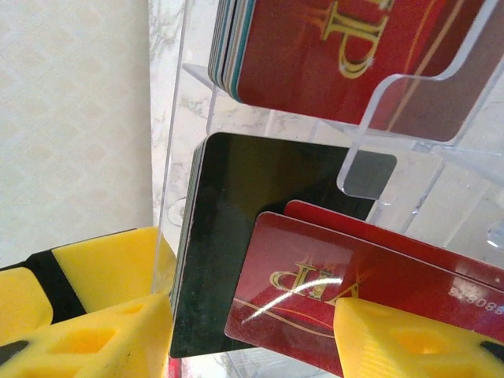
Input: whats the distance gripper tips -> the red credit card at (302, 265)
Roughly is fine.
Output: About 0.02 metres from the red credit card at (302, 265).
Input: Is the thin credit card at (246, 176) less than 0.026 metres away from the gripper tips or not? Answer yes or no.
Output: no
